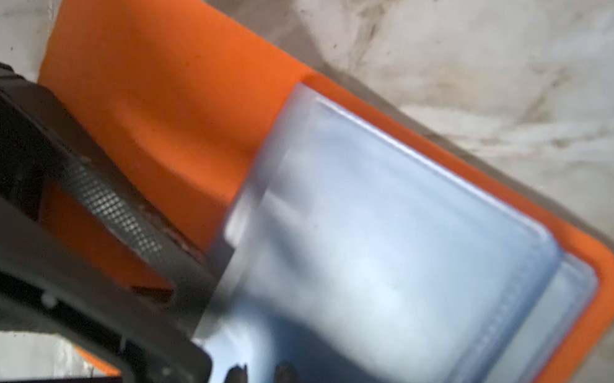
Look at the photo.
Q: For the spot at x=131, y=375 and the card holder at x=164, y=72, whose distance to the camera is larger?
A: The card holder at x=164, y=72.
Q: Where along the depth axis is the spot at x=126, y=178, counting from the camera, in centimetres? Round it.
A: About 11 cm.
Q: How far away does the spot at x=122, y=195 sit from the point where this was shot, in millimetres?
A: About 100 mm.
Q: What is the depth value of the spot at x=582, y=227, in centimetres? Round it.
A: About 8 cm.
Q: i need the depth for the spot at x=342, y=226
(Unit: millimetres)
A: About 97 mm.
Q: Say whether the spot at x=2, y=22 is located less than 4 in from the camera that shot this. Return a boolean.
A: False
